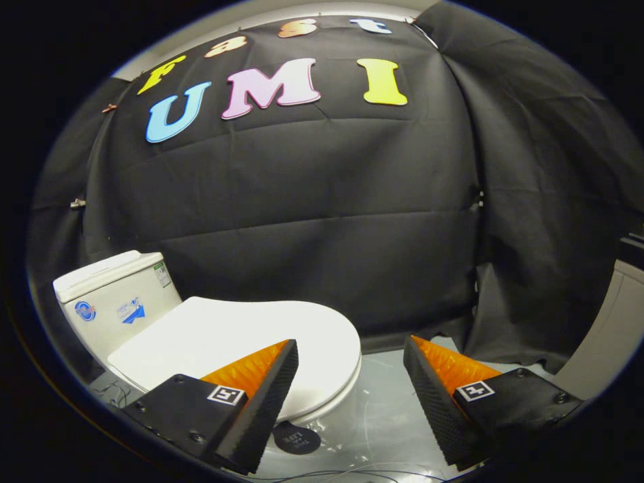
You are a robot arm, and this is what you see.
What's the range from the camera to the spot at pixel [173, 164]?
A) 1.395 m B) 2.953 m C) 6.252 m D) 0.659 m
D
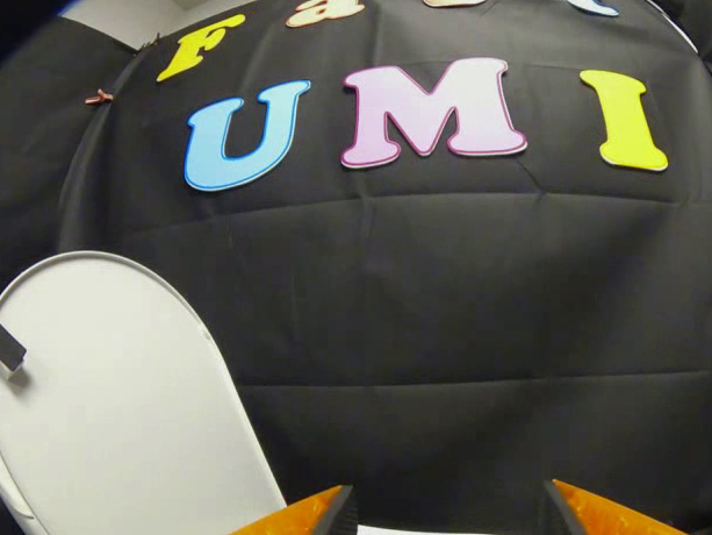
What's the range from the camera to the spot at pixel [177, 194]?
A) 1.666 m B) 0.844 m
B
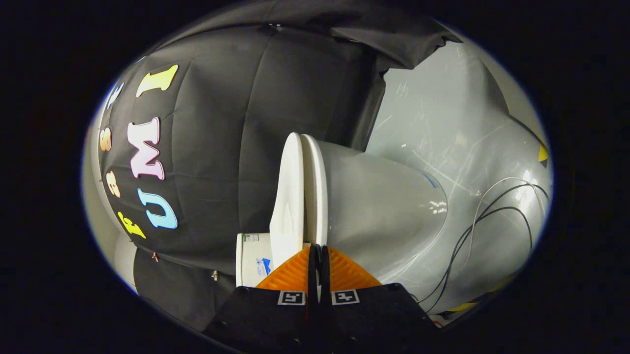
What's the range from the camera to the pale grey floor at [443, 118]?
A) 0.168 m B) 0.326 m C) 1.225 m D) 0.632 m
B
